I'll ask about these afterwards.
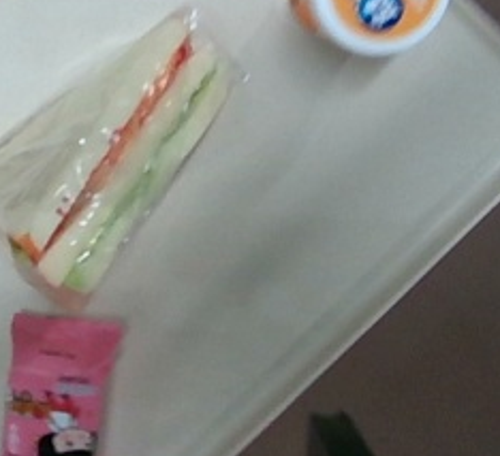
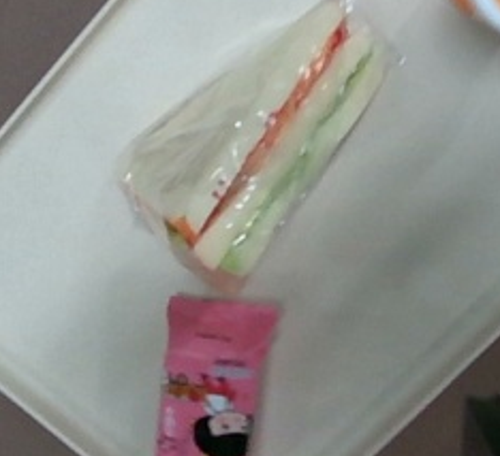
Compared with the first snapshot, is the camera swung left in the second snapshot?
yes
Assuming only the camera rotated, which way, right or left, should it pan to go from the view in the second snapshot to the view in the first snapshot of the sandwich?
right
